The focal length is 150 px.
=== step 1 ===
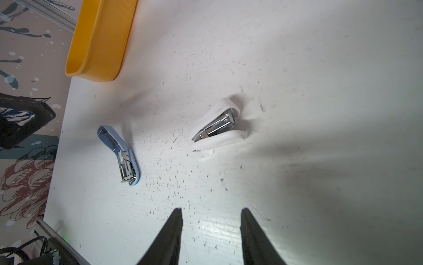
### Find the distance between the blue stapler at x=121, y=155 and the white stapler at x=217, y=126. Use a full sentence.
As the crow flies, the blue stapler at x=121, y=155 to the white stapler at x=217, y=126 is 0.179 m.

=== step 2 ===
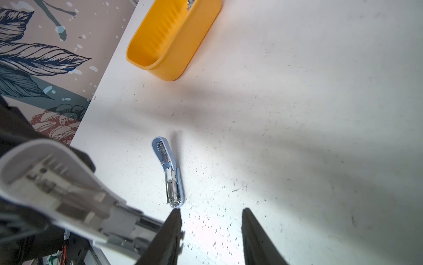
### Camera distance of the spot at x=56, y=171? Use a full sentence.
The camera is separated from the spot at x=56, y=171 by 0.073 m.

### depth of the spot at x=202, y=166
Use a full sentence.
In this image, the depth of the spot at x=202, y=166 is roughly 0.241 m.

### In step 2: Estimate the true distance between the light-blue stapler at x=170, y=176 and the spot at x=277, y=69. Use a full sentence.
As the crow flies, the light-blue stapler at x=170, y=176 to the spot at x=277, y=69 is 0.235 m.

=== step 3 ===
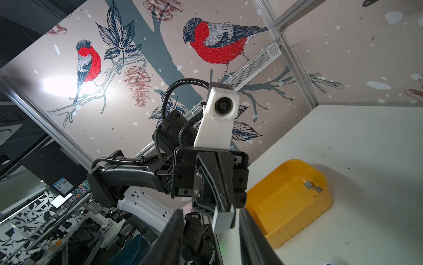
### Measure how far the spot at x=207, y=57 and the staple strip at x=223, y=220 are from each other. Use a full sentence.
The distance from the spot at x=207, y=57 to the staple strip at x=223, y=220 is 0.694 m.

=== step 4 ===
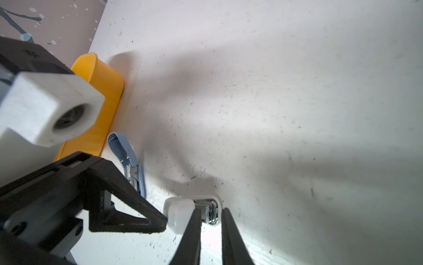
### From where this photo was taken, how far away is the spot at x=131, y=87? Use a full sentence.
In camera coordinates, the spot at x=131, y=87 has a depth of 0.317 m.

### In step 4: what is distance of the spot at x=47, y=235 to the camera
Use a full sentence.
In camera coordinates, the spot at x=47, y=235 has a depth of 0.112 m.

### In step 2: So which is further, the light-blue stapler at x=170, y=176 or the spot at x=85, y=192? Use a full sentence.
Between the spot at x=85, y=192 and the light-blue stapler at x=170, y=176, the one that lies farther from the camera is the light-blue stapler at x=170, y=176.

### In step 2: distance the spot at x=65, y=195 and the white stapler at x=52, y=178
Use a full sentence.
The estimated distance from the white stapler at x=52, y=178 to the spot at x=65, y=195 is 0.009 m.

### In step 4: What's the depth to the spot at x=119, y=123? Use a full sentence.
The z-distance from the camera to the spot at x=119, y=123 is 0.307 m.

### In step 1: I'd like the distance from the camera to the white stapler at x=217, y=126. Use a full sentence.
Seen from the camera, the white stapler at x=217, y=126 lies at a depth of 0.160 m.

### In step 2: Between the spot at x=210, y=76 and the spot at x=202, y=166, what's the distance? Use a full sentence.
From the spot at x=210, y=76 to the spot at x=202, y=166 it is 0.163 m.

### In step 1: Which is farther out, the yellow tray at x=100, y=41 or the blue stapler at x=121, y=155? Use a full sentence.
Comparing the yellow tray at x=100, y=41 with the blue stapler at x=121, y=155, the object at greater depth is the yellow tray.

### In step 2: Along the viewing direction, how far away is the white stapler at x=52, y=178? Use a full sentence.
Along the camera's viewing axis, the white stapler at x=52, y=178 is 0.071 m out.

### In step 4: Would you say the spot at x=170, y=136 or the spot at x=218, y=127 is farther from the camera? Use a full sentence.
Comparing how far the spot at x=170, y=136 and the spot at x=218, y=127 are from the camera, the farther is the spot at x=170, y=136.

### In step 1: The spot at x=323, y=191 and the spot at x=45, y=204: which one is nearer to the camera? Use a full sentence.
Between the spot at x=323, y=191 and the spot at x=45, y=204, the one closer to the camera is the spot at x=323, y=191.

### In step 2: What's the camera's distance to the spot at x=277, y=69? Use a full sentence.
The depth at the spot at x=277, y=69 is 0.229 m.

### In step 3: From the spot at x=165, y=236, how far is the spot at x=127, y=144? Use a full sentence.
Between the spot at x=165, y=236 and the spot at x=127, y=144, the distance is 0.725 m.

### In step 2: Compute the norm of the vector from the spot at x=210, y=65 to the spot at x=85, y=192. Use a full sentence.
The direct distance between the spot at x=210, y=65 and the spot at x=85, y=192 works out to 0.279 m.

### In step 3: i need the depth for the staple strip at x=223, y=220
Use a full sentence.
The staple strip at x=223, y=220 appears at a camera distance of 0.110 m.

